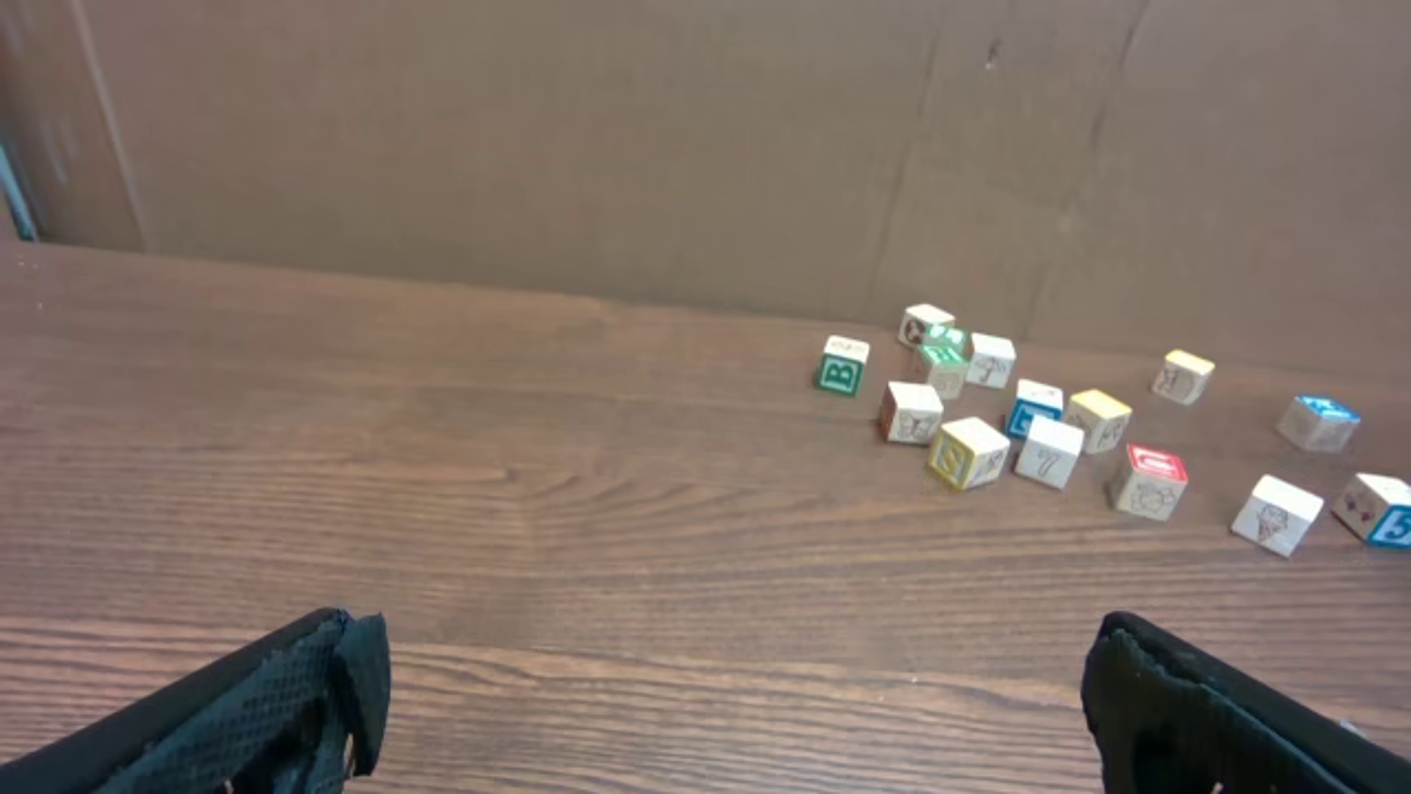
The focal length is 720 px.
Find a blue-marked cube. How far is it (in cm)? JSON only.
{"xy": [1319, 422], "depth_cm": 51.2}
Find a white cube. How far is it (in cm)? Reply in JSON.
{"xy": [1275, 517], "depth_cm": 40.5}
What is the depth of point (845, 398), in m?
0.515
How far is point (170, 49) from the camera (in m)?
0.562
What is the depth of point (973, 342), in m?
0.553
